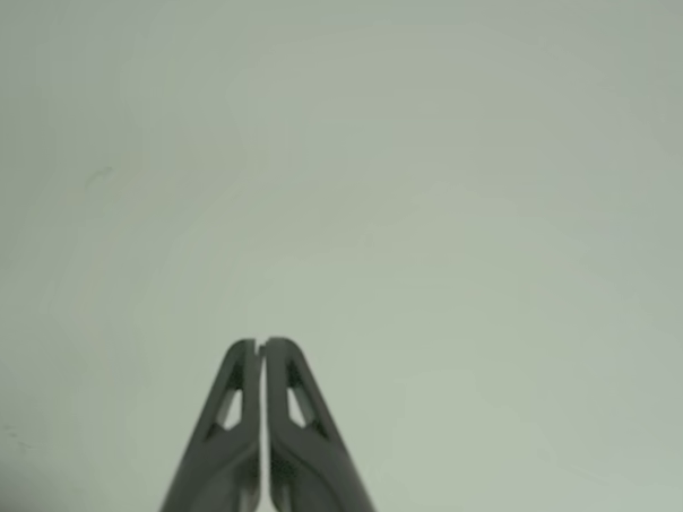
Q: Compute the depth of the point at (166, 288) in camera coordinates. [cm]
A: 59.5 cm
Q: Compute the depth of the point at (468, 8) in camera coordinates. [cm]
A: 53.7 cm
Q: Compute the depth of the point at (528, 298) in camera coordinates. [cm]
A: 66.7 cm
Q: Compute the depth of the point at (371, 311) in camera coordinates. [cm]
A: 64.6 cm
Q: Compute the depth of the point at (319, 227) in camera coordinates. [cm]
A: 59.6 cm
